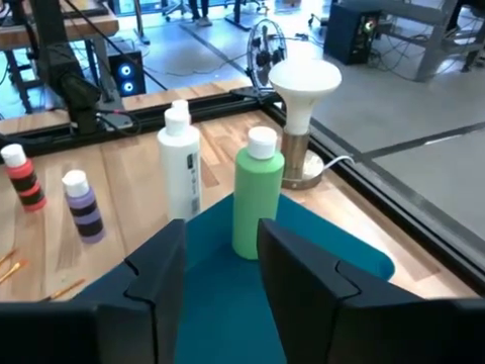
Seen from the camera, to align the gripper with the green bottle at pixel column 260, row 192, should I move the green bottle at pixel column 260, row 192 right or left?

left

Counting objects from the left edge of the photo, would the green bottle at pixel column 260, row 192 be counted before the white bottle at pixel column 178, row 173?

no

